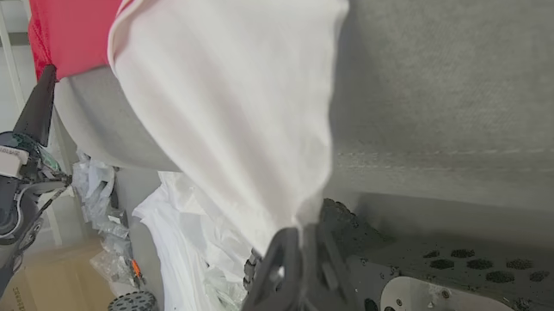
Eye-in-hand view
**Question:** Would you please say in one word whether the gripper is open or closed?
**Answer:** Closed

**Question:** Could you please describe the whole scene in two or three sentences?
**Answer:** A dark gripper is at the bottom of the view, with a piece of white fabric stretching up from it across a grey surface. Red fabric lies at the top left, and more white material is bunched up below the grey surface. Part of another robotic device, some clear plastic and a brown cardboard box are visible on the left.

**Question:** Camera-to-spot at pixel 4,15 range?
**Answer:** Somewhere near 2.24 m.

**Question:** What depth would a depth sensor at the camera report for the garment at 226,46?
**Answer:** About 0.15 m from the camera.

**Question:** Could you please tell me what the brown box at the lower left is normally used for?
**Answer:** A cardboard box is normally used for storing or shipping things.

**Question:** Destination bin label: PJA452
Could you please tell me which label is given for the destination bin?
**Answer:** The destination bin label is PJA452.

